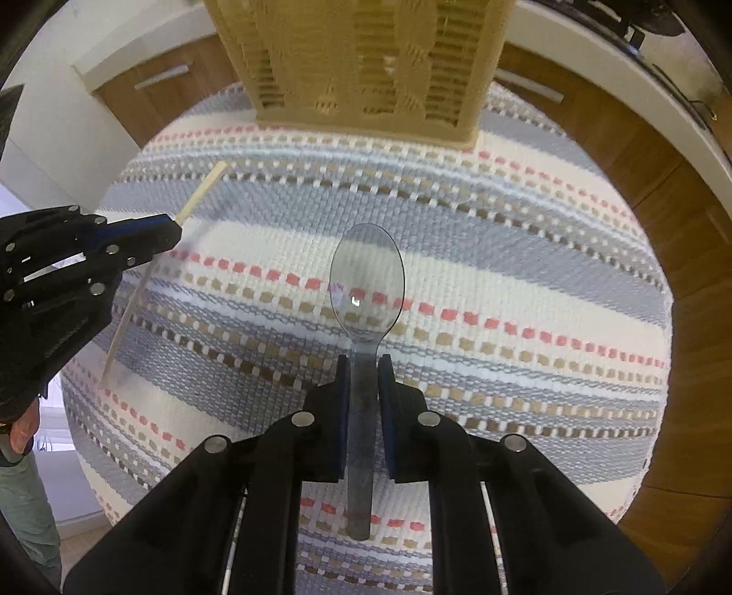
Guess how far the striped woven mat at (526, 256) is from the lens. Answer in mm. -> 157
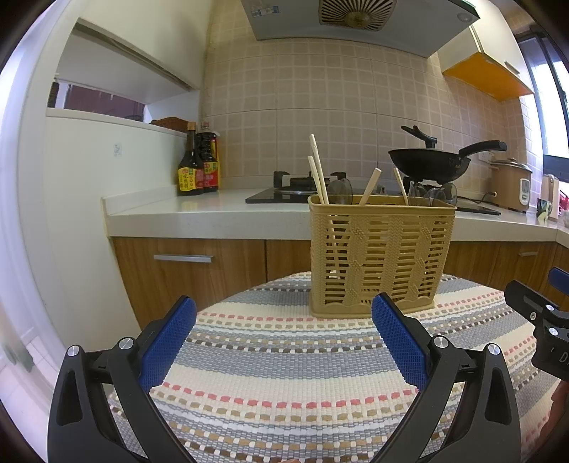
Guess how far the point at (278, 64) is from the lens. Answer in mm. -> 780
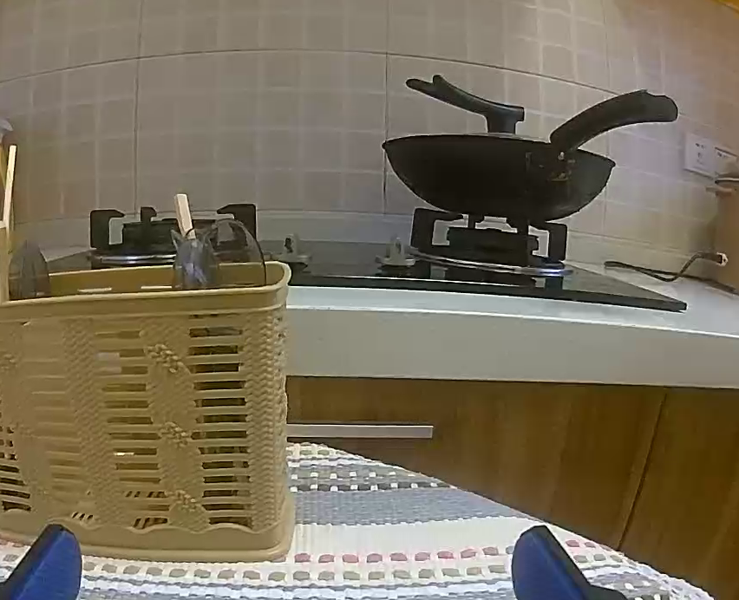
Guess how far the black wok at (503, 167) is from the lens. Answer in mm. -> 582
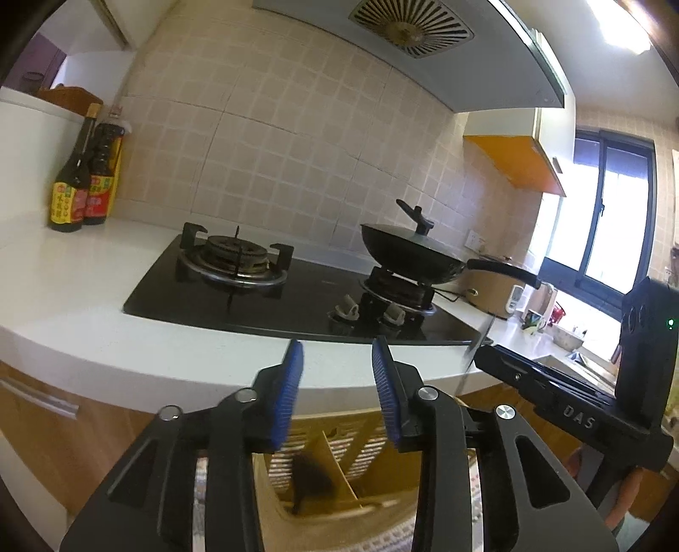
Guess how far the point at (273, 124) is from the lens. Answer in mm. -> 641
